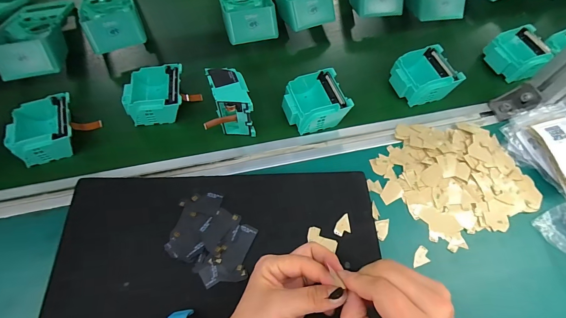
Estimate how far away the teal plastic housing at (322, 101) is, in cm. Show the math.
Opposite edges: (289, 124), (351, 98)
True size ≈ 9.4 cm
Size in pixels = sqrt((351 - 289)^2 + (124 - 98)^2) = 67 px
Focal length ≈ 300 px
Depth = focal length * true size / size in pixels = 300 * 9.4 / 67 = 42.1 cm
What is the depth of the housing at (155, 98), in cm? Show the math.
Opposite edges: (152, 66), (152, 125)
True size ≈ 8.3 cm
Size in pixels = 125 - 66 = 59 px
Depth = focal length * true size / size in pixels = 300 * 8.3 / 59 = 42.2 cm
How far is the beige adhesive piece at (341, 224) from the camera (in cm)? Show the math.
Opposite edges: (342, 215), (342, 236)
True size ≈ 2.3 cm
Size in pixels = 236 - 215 = 21 px
Depth = focal length * true size / size in pixels = 300 * 2.3 / 21 = 32.9 cm
